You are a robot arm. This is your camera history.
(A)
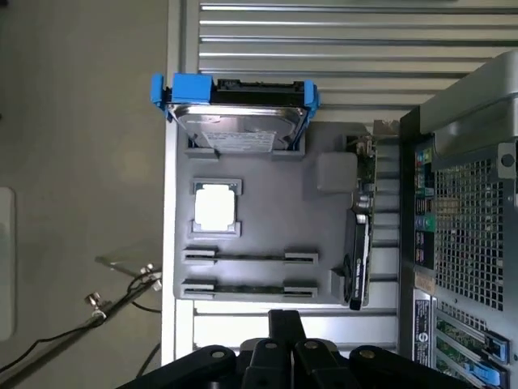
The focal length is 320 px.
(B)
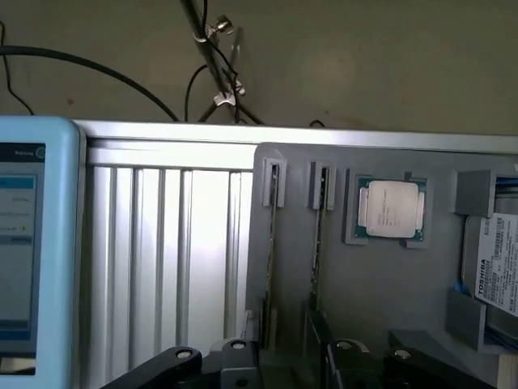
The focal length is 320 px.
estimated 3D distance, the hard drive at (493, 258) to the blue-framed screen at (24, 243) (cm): 32.6
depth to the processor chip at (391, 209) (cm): 23.6
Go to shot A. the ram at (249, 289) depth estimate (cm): 34.8
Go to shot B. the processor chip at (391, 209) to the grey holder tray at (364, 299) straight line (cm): 7.5
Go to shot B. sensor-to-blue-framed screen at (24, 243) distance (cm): 22.7
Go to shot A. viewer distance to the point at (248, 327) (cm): 36.5
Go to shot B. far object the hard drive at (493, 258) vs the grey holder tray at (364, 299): grey holder tray
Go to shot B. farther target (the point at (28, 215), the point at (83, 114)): point at (83, 114)
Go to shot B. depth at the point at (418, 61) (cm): 110.8
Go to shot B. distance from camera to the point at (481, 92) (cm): 110.5
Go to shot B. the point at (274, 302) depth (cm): 24.9
